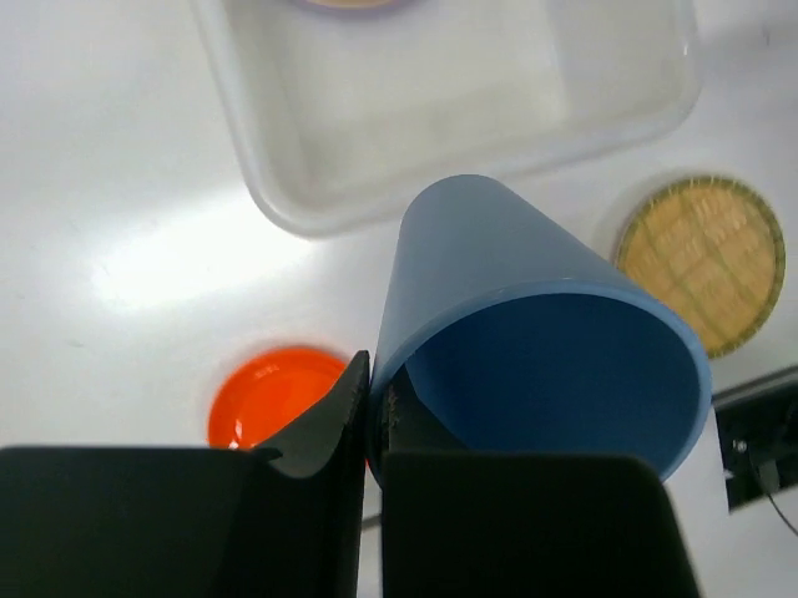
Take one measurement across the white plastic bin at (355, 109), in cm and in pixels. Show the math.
Physical size ≈ 29.5 cm
Edge pixels: (230, 117), (682, 117)
Size in pixels = 682 - 230 = 452 px
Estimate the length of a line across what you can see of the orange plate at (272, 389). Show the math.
Physical size ≈ 12.6 cm
Edge pixels: (209, 438), (321, 351)
Size in pixels = sqrt((321 - 209)^2 + (438 - 351)^2) = 142 px
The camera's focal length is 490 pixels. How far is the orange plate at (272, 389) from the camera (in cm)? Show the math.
Depth = focal length * physical size / size in pixels = 490 * 12.6 / 142 = 43.5 cm
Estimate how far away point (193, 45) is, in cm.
39.6
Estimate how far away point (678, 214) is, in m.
0.46
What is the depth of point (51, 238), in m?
0.40
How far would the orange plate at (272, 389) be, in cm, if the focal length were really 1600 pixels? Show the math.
Depth = focal length * physical size / size in pixels = 1600 * 12.6 / 142 = 142.0 cm
